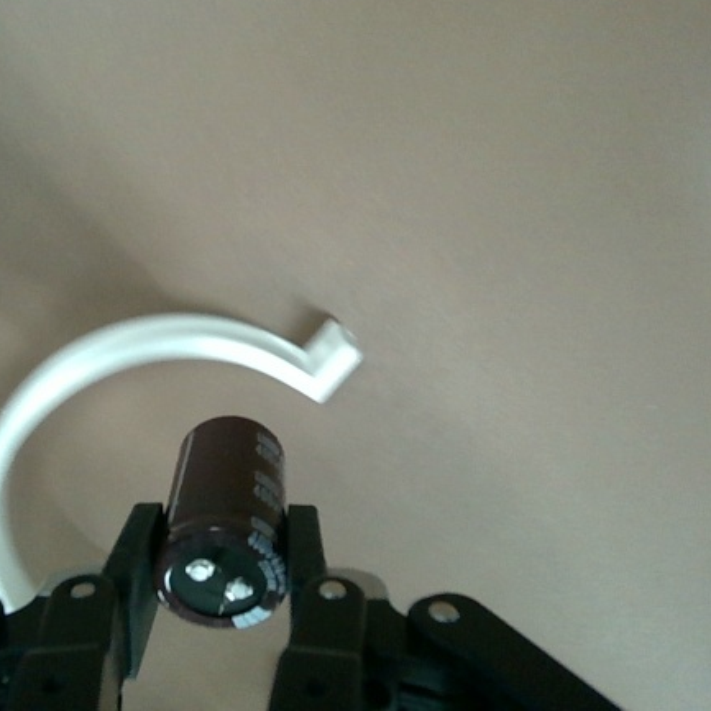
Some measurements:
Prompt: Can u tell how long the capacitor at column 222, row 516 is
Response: Best guess, 2.0 inches.

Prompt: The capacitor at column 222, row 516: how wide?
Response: Around 1.0 inches across.

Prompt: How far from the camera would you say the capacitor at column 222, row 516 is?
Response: The camera is 5.2 inches from the capacitor at column 222, row 516.

